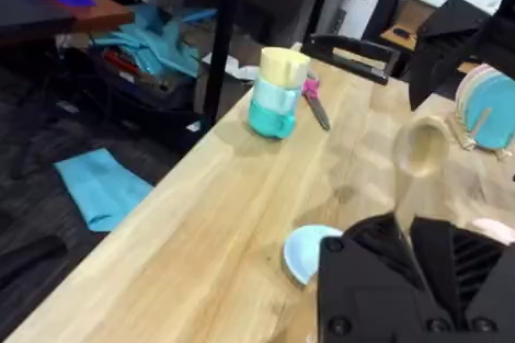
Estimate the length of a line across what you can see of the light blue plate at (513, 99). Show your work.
Physical size ≈ 9.9 cm
Opposite edges: (488, 80), (512, 134)
Apparent size = √((512 − 488)² + (134 − 80)²) = 59 px
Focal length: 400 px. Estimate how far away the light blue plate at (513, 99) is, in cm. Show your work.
Depth = focal length × physical size ÷ apparent size = 400 × 9.9 ÷ 59 = 67.1 cm
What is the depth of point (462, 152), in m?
0.64
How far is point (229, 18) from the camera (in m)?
1.44
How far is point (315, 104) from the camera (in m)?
0.61
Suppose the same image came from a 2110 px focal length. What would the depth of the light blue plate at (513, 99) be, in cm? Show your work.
Depth = focal length × physical size ÷ apparent size = 2110 × 9.9 ÷ 59 = 354.1 cm
